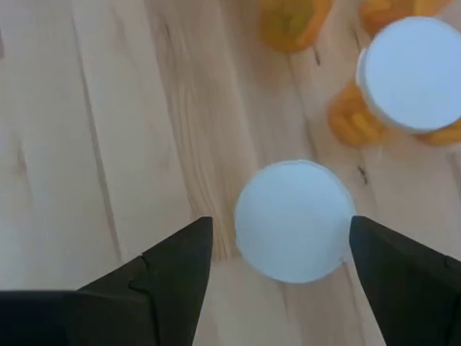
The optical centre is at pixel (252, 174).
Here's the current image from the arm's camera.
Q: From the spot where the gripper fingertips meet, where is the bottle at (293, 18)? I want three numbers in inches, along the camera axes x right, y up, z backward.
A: (0.4, 3.9, -2.1)
